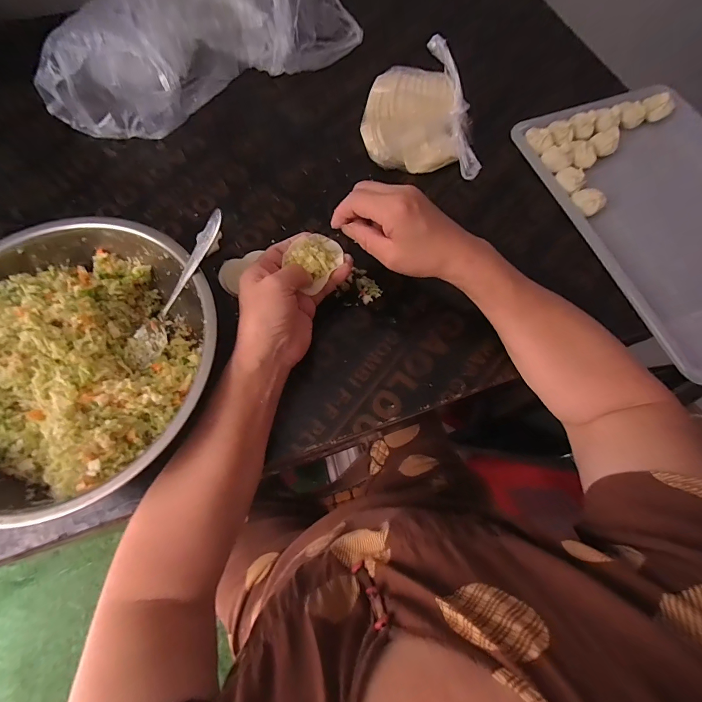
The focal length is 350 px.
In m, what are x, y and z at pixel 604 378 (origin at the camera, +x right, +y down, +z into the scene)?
(0.213, 0.023, 0.298)

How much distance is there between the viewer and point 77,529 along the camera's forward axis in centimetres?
31.1

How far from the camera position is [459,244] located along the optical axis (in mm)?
311

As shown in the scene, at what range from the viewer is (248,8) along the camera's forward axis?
1.350 ft

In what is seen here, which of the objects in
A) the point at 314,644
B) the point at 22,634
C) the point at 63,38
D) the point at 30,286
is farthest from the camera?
the point at 22,634

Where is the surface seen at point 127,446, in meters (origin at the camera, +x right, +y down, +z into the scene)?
(-0.187, 0.080, 0.297)

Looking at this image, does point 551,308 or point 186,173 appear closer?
point 551,308

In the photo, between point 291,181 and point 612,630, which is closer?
point 612,630

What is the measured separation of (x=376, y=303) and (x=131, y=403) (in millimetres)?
250

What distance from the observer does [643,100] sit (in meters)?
0.456

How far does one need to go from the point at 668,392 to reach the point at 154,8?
2.246 ft

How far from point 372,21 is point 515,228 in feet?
1.357

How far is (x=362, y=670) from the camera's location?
0.196 metres

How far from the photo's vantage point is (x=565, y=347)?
305mm

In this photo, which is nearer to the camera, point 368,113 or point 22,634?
point 368,113

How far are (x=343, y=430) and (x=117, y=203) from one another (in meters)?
0.391

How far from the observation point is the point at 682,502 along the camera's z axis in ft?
0.708

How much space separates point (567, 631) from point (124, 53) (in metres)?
0.557

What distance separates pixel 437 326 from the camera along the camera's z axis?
37.5 centimetres

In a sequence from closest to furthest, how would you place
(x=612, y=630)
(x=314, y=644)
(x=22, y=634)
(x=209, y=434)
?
(x=612, y=630) < (x=314, y=644) < (x=209, y=434) < (x=22, y=634)

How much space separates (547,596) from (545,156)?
17.99 inches

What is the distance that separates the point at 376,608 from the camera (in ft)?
0.806

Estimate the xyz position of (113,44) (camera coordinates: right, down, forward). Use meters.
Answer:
(-0.223, -0.289, 0.334)
